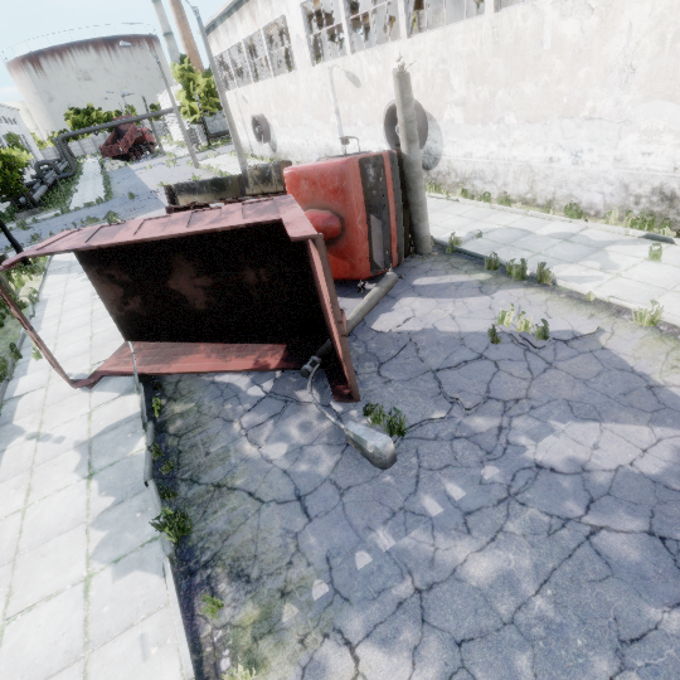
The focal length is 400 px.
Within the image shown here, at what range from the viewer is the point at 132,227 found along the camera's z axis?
7.92 metres

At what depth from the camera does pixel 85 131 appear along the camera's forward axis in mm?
47752

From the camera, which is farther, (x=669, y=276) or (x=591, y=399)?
(x=669, y=276)

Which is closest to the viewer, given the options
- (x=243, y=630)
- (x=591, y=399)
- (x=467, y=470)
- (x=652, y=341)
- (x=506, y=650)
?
(x=506, y=650)

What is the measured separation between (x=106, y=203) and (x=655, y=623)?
3713 centimetres

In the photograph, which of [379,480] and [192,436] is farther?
[192,436]

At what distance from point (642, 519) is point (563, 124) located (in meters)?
10.6

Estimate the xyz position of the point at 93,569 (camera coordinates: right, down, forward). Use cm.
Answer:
(-332, 309, 549)

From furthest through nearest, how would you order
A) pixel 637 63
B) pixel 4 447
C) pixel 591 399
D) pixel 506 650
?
pixel 637 63
pixel 4 447
pixel 591 399
pixel 506 650

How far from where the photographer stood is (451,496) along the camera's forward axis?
535 centimetres

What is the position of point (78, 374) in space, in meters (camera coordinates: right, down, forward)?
(-6.45, 0.84, 9.91)

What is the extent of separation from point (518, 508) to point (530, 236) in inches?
339

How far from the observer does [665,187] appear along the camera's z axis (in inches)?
380

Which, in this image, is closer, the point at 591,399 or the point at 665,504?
the point at 665,504

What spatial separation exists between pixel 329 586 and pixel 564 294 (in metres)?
7.37

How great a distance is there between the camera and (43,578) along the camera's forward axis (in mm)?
5510

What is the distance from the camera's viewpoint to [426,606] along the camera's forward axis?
4378mm

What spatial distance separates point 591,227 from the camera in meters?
10.9

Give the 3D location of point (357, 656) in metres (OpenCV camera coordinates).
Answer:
(0.17, 3.18, 4.14)

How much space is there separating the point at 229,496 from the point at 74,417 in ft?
15.3

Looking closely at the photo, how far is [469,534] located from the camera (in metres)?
4.91

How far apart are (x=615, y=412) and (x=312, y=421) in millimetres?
4604

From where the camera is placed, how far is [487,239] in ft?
38.2
